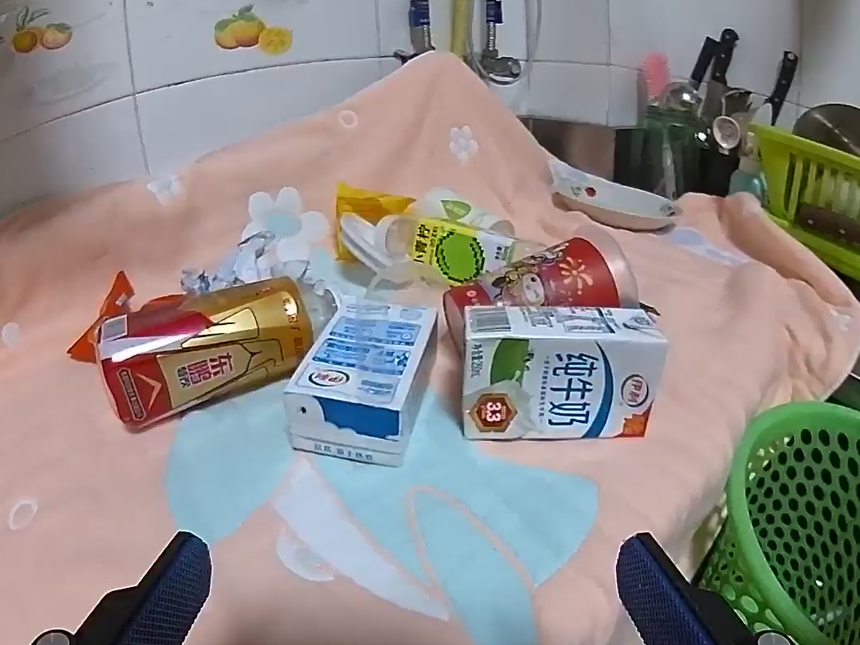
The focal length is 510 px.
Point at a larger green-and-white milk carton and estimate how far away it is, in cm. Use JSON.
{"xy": [562, 375], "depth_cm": 25.5}
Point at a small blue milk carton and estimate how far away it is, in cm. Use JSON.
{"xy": [362, 380], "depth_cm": 26.3}
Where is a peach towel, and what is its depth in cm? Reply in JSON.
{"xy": [2, 441], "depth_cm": 29.2}
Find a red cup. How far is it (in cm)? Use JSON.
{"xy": [541, 278], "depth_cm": 30.5}
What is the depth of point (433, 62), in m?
0.54
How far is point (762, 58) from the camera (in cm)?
56.8
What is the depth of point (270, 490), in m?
0.26
